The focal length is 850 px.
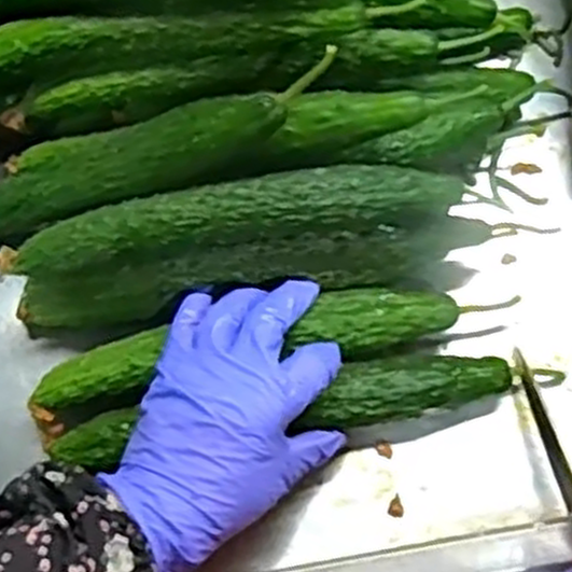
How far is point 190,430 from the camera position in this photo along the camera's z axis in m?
0.44

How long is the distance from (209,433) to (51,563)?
95mm

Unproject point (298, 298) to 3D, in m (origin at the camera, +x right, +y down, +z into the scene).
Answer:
(0.007, 0.007, 0.484)

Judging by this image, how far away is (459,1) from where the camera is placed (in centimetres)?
47.7

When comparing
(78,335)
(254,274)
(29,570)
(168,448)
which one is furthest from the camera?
(78,335)

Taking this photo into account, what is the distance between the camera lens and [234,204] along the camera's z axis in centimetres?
45.3

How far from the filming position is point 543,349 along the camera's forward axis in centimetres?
51.9

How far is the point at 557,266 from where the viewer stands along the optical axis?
0.54 meters

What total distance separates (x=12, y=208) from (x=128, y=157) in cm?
8.9

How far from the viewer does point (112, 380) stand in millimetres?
490

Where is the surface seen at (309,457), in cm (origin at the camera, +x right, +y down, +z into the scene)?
(1.3, 9.2, 47.2)

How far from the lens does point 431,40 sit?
1.573 feet

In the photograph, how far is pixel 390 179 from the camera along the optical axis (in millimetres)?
457

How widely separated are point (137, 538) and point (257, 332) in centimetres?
12.0

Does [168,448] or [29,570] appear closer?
[29,570]

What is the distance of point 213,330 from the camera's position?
463 mm

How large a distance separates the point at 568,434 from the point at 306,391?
0.16 metres

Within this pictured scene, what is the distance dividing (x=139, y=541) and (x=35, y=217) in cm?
19.3

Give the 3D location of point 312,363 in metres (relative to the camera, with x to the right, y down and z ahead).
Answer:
(0.014, 0.040, 0.453)

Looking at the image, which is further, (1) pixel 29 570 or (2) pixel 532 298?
(2) pixel 532 298

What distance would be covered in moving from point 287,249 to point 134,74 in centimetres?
13.4

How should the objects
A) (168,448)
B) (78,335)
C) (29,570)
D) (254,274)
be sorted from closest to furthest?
(29,570) < (168,448) < (254,274) < (78,335)

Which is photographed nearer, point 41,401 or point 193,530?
point 193,530
